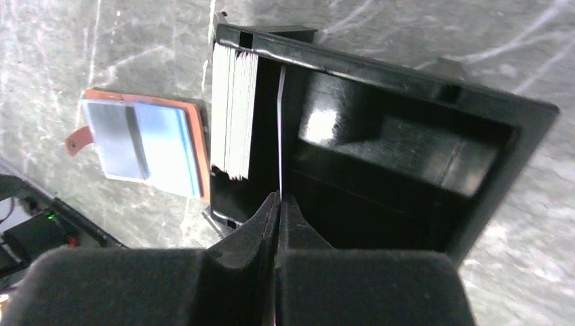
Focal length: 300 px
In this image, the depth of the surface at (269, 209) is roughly 4.5 in.
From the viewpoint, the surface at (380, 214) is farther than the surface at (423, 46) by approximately 1.5 in.
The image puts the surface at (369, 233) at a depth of 7.9 in.
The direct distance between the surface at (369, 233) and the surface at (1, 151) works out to 24.3 in.
